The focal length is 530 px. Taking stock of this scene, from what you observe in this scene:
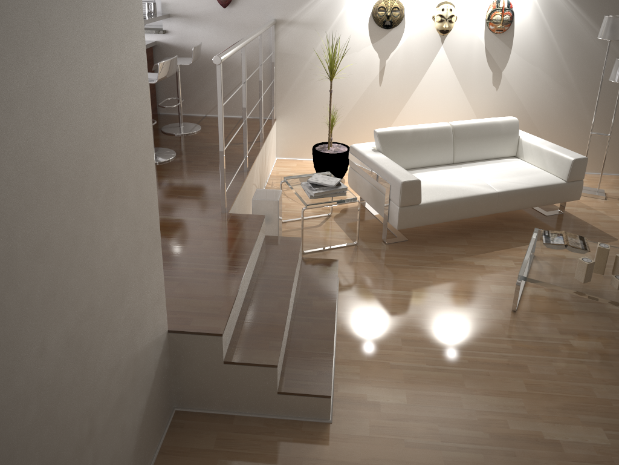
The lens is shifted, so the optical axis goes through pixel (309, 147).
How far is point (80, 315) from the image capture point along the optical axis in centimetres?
158

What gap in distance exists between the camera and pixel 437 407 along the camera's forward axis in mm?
2582

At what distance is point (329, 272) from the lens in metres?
3.42

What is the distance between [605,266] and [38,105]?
3274 mm

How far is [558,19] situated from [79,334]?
16.6 ft

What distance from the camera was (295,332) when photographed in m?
2.86

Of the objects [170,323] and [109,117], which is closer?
[109,117]

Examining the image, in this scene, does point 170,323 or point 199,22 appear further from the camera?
point 199,22

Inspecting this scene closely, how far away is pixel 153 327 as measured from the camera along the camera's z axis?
2.21 m

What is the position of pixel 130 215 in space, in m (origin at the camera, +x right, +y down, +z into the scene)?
(-0.65, 0.25, 1.91)

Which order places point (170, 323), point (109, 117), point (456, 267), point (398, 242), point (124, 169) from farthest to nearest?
point (398, 242) → point (456, 267) → point (170, 323) → point (124, 169) → point (109, 117)

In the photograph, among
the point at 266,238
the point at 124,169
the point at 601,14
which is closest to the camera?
the point at 124,169

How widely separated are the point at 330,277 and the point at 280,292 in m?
0.52

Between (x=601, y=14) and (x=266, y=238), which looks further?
(x=601, y=14)

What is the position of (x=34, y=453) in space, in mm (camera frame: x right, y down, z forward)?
(-710, 789, 1369)

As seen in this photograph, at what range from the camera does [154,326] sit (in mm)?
2217

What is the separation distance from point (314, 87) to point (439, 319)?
2.96 m

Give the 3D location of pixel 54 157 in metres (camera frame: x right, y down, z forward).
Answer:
(-0.67, 0.03, 1.39)

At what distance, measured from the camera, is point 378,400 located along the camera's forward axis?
2.62m

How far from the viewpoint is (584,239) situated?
364 cm

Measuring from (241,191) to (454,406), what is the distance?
2057mm

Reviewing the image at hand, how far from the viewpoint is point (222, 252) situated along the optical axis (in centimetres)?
305

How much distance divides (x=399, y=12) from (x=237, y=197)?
8.48 feet
